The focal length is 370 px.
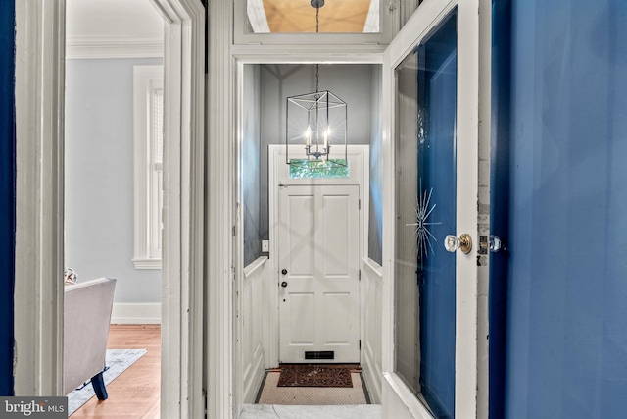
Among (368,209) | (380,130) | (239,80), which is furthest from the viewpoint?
(368,209)

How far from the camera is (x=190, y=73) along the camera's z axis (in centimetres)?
166

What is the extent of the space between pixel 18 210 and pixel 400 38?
1547 mm

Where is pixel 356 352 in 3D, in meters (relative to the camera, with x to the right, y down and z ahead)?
(0.43, 1.43, 3.73)

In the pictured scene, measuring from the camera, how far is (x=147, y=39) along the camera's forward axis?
3928 millimetres

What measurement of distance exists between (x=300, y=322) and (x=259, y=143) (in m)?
1.82

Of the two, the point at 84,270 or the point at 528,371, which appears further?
the point at 84,270

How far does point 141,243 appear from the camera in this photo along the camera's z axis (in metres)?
3.99

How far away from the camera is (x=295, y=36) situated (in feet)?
6.15

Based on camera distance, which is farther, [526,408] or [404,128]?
[404,128]

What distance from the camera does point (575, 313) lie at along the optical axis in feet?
2.78

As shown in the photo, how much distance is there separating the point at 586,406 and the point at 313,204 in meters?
3.00

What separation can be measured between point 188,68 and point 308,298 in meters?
2.64

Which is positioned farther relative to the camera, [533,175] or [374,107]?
[374,107]

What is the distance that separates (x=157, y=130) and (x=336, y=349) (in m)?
3.00

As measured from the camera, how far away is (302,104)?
12.0ft

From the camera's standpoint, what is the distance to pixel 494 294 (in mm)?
1189

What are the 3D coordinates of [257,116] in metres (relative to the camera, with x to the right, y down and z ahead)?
(-0.53, -0.87, 3.48)

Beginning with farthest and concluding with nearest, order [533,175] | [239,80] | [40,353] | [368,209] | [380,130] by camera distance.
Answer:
[368,209] → [380,130] → [239,80] → [533,175] → [40,353]

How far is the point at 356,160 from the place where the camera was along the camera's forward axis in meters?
3.69

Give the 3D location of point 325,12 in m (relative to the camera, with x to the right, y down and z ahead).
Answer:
(0.06, -1.03, 1.95)

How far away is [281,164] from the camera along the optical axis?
12.1 feet

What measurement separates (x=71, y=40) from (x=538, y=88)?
177 inches
